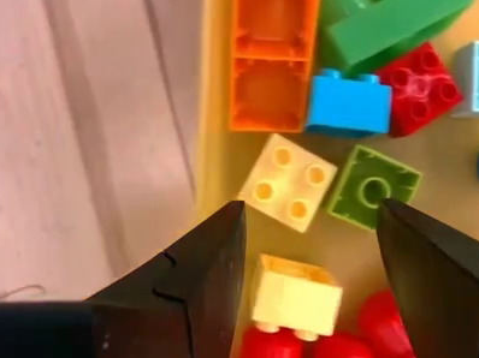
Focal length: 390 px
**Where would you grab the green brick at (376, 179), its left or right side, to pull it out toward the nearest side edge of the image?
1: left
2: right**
2

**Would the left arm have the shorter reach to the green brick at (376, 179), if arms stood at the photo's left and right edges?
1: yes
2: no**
2

